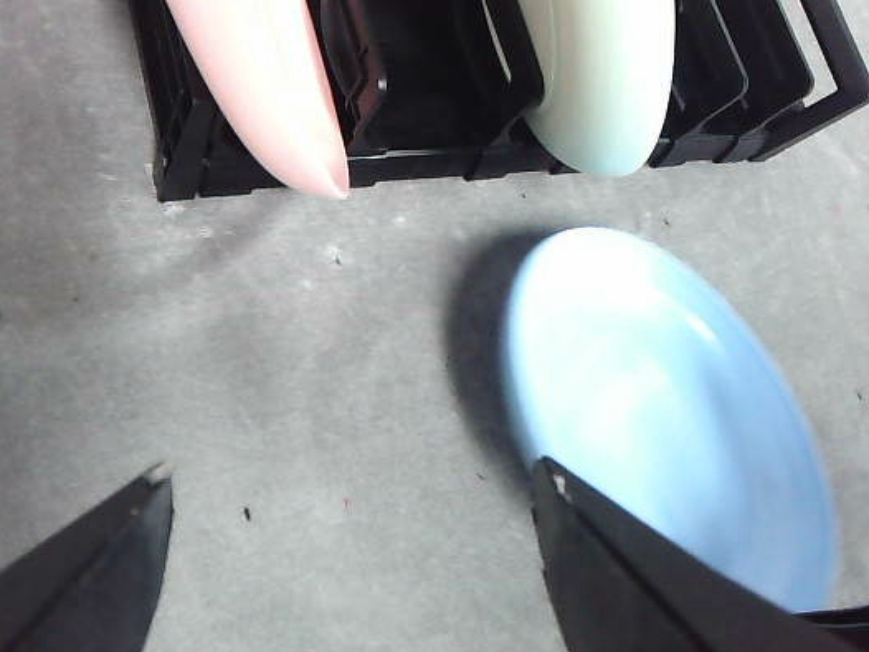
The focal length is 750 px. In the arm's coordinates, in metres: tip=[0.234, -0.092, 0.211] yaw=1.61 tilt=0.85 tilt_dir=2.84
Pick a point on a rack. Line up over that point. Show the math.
Rack: pixel (407, 58)
Spot straight below the gripper: (184, 580)
Error right in the image ≈ 0.089 m
Error up in the image ≈ 0.257 m
Image right, in the arm's axes = (cos(yaw), sin(yaw)) = (cos(1.61), sin(1.61)) = (-0.039, 0.999)
Image up, in the arm's axes = (-sin(yaw), cos(yaw)) = (-0.999, -0.039)
Move = error right * image right + error up * image up = 0.089 * (-0.039, 0.999) + 0.257 * (-0.999, -0.039) = (-0.260, 0.079) m
Goal = tip + move = (0.234, -0.092) + (-0.260, 0.079) = (-0.026, -0.013) m
Length of the move = sqrt((-0.260)^2 + 0.079^2) = 0.272 m
Lined up before moving (within 0.02 m)? 0.272 >= 0.02, so no
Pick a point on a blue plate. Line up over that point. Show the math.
Blue plate: pixel (655, 403)
Spot straight below the gripper: (184, 580)
Error right in the image ≈ 0.240 m
Error up in the image ≈ 0.093 m
Image right, in the arm's axes = (cos(yaw), sin(yaw)) = (cos(1.61), sin(1.61)) = (-0.039, 0.999)
Image up, in the arm's axes = (-sin(yaw), cos(yaw)) = (-0.999, -0.039)
Move = error right * image right + error up * image up = 0.240 * (-0.039, 0.999) + 0.093 * (-0.999, -0.039) = (-0.102, 0.236) m
Goal = tip + move = (0.234, -0.092) + (-0.102, 0.236) = (0.132, 0.144) m
Length of the move = sqrt((-0.102)^2 + 0.236^2) = 0.257 m
Lined up before moving (within 0.02 m)? 0.257 >= 0.02, so no
